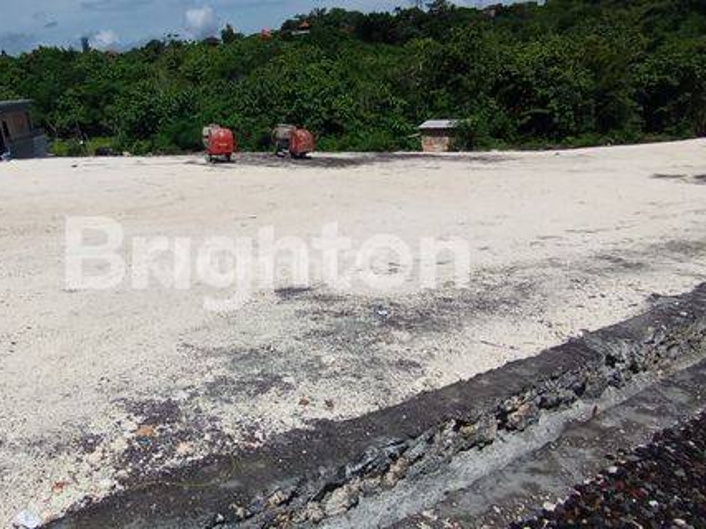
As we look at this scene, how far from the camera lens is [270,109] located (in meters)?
25.9

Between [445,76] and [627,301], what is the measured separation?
24.0m

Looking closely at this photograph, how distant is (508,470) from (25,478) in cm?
291

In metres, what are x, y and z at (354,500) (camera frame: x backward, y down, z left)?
(-3.43, 1.31, 0.00)

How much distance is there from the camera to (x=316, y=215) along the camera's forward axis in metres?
10.6

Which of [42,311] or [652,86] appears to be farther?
[652,86]

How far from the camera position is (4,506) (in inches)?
116

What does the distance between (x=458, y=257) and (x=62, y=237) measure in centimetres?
586

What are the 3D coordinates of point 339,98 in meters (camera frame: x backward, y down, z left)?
(-26.05, -7.05, 0.65)

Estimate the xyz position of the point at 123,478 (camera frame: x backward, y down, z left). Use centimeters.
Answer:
(-323, 119, 127)

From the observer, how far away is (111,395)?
4.15 m

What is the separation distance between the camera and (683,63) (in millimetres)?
28151

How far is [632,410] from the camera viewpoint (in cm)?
485

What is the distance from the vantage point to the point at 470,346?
525cm

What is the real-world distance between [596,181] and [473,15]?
50759mm

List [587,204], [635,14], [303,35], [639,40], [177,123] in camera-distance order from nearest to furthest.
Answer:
[587,204] < [177,123] < [639,40] < [635,14] < [303,35]

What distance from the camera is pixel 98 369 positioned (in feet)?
14.9

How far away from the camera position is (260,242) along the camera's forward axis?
28.5ft

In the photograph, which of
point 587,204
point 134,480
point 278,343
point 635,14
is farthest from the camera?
point 635,14

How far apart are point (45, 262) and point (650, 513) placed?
7.00 meters

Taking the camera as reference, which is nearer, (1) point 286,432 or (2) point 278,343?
(1) point 286,432

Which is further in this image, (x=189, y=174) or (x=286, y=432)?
(x=189, y=174)

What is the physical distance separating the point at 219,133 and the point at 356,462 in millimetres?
16663
